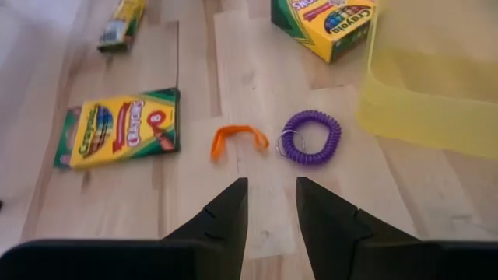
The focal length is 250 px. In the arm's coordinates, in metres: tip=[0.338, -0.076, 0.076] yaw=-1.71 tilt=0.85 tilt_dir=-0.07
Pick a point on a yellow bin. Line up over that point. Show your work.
Yellow bin: at (429, 99)
Going straight down, the gripper lands at: (276, 226)
Error right in the picture ≈ 0.100 m
Error up in the picture ≈ 0.062 m
Picture right, in the arm's axes = (cos(yaw), sin(yaw)) = (cos(-1.71), sin(-1.71)) = (-0.139, -0.990)
Picture up, in the arm's axes = (-sin(yaw), cos(yaw)) = (0.990, -0.139)
Move = error right × picture right + error up × picture up = 0.100 × (-0.139, -0.990) + 0.062 × (0.990, -0.139) = (0.047, -0.108) m
New position = tip + move = (0.338, -0.076) + (0.047, -0.108) = (0.385, -0.184) m
Distance to move = √(0.047² + (-0.108)²) = 0.118 m
Lined up to begin with (within 0.02 m)? 0.118 ≥ 0.02, so no
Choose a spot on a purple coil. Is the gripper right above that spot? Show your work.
Purple coil: at (308, 116)
Going straight down, the gripper lands at: (276, 226)
Error right in the picture ≈ 0.034 m
Error up in the picture ≈ 0.093 m
Picture right, in the arm's axes = (cos(yaw), sin(yaw)) = (cos(-1.71), sin(-1.71)) = (-0.139, -0.990)
Picture up, in the arm's axes = (-sin(yaw), cos(yaw)) = (0.990, -0.139)
Move = error right × picture right + error up × picture up = 0.034 × (-0.139, -0.990) + 0.093 × (0.990, -0.139) = (0.087, -0.047) m
New position = tip + move = (0.338, -0.076) + (0.087, -0.047) = (0.425, -0.123) m
Distance to move = √(0.087² + (-0.047)²) = 0.099 m
Lined up (within 0.02 m)? 0.099 ≥ 0.02, so no
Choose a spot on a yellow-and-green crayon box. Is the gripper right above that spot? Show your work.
Yellow-and-green crayon box: at (327, 23)
Going straight down, the gripper lands at: (276, 226)
Error right in the picture ≈ 0.062 m
Error up in the picture ≈ 0.188 m
Picture right, in the arm's axes = (cos(yaw), sin(yaw)) = (cos(-1.71), sin(-1.71)) = (-0.139, -0.990)
Picture up, in the arm's axes = (-sin(yaw), cos(yaw)) = (0.990, -0.139)
Move = error right × picture right + error up × picture up = 0.062 × (-0.139, -0.990) + 0.188 × (0.990, -0.139) = (0.178, -0.088) m
New position = tip + move = (0.338, -0.076) + (0.178, -0.088) = (0.516, -0.164) m
Distance to move = √(0.178² + (-0.088)²) = 0.199 m
Lined up (within 0.02 m)? 0.199 ≥ 0.02, so no
